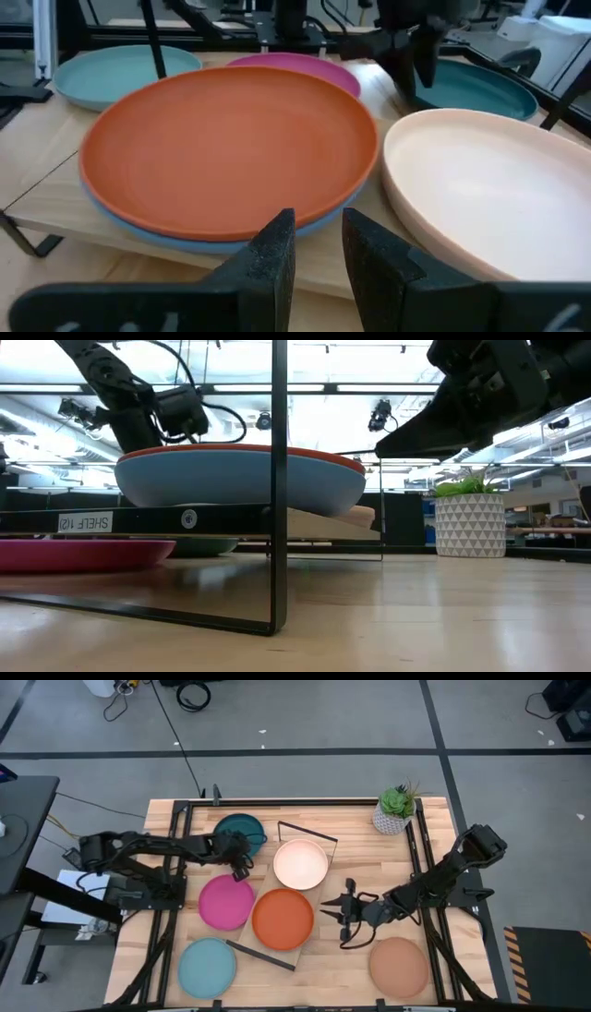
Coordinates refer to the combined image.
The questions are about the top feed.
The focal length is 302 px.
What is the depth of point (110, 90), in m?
0.388
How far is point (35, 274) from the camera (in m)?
0.201
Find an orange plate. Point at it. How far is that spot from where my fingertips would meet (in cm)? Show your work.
Where the fingertips would meet: pixel (324, 218), depth ≈ 10.9 cm
Orange plate: pixel (232, 149), depth ≈ 23.4 cm
Ahead = object depth − fingertip depth = 23.4 − 10.9 = 12.5 cm
Right of the fingertips ≈ -5.9 cm
Down from the fingertips ≈ -3.3 cm
Straight-line distance = √(ahead² + right² + down²) = √(12.5² + (-5.9)² + (-3.3)²) = 14.2 cm
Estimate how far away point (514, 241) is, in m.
0.194
